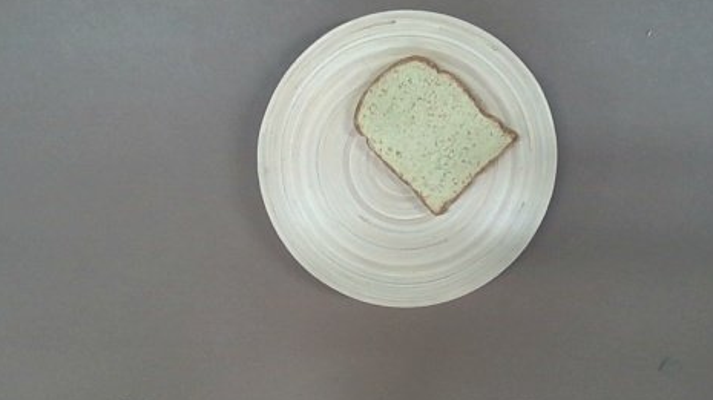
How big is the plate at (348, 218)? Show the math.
True size ~ 29.9 cm
Edge pixels: (258, 159), (555, 159)
Size in the image = 555 - 258 = 297 px
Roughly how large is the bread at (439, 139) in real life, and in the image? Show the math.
True size ~ 14.1 cm
Edge pixels: (377, 77), (476, 176)
Size in the image = sqrt((476 - 377)**2 + (176 - 77)**2) = 140 px
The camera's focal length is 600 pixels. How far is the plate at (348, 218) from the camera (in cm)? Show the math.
Distance = focal length * true size / size in the image = 600 * 29.9 / 297 = 60.4 cm
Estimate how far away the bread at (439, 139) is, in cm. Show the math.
Distance = focal length * true size / size in the image = 600 * 14.1 / 140 = 60.4 cm
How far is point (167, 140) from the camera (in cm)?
63.3
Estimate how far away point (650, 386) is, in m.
0.707
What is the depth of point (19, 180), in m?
0.638
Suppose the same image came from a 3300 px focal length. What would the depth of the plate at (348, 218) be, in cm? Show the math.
Distance = focal length * true size / size in the image = 3300 * 29.9 / 297 = 332.2 cm
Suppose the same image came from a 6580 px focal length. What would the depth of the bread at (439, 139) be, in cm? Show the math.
Distance = focal length * true size / size in the image = 6580 * 14.1 / 140 = 662.7 cm
